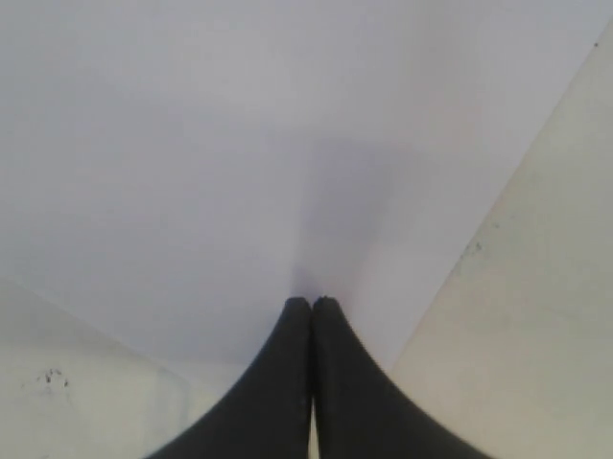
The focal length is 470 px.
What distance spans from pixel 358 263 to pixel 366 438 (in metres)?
0.07

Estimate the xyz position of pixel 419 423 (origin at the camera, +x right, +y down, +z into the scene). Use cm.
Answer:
(1.6, 2.7, 6.9)

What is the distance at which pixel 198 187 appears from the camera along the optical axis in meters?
0.12

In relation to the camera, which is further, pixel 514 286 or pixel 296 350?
pixel 514 286

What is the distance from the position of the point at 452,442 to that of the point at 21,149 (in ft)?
0.38

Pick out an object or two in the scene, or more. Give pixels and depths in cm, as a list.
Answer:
- paper (238, 143): 12.5 cm

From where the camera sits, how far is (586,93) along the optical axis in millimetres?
137

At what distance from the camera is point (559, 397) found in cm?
14.2

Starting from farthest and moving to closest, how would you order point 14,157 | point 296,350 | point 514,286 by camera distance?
point 514,286 > point 14,157 > point 296,350

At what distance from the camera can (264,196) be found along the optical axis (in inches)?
5.00

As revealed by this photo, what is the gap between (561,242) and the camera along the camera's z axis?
139mm

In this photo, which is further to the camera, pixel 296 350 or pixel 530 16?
pixel 530 16

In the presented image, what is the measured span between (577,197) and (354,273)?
0.07m

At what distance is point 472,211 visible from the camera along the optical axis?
0.14 m

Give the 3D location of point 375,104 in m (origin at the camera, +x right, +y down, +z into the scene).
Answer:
(0.019, -0.035, 0.129)

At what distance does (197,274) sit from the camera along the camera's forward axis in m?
0.13

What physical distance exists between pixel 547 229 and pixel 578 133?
0.03m

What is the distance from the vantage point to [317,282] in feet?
0.43
